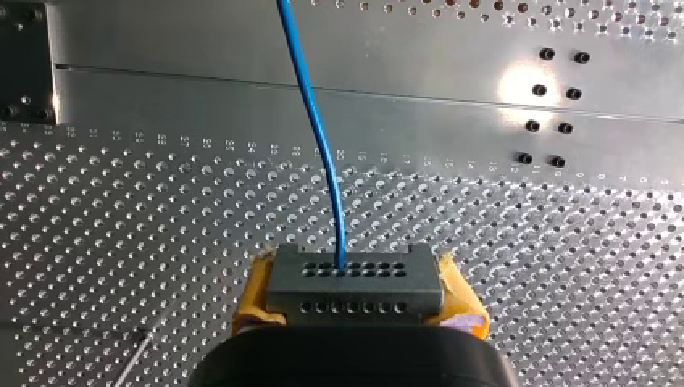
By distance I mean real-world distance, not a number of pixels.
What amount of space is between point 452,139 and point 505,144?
0.048 metres

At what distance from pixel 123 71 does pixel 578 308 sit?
0.483m

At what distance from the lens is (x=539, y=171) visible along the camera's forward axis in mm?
445

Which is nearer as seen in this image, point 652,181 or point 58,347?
point 652,181

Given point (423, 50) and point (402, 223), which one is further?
point (402, 223)

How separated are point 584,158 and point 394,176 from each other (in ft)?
0.564

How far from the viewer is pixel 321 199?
0.453 metres

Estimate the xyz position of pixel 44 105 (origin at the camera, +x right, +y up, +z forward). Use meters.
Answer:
(-0.258, 0.088, 0.420)

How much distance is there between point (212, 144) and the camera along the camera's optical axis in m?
0.436

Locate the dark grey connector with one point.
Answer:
[355,282]

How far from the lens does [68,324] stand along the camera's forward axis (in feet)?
1.612

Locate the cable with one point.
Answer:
(318, 131)

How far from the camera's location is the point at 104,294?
48.1cm

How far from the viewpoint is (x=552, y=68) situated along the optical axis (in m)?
0.417

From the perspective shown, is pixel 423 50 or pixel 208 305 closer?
pixel 423 50

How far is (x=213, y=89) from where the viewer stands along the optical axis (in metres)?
0.421

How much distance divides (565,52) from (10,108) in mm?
474

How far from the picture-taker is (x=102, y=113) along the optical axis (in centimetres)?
42.7

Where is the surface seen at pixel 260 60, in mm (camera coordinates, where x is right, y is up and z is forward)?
(-71, 125, 414)
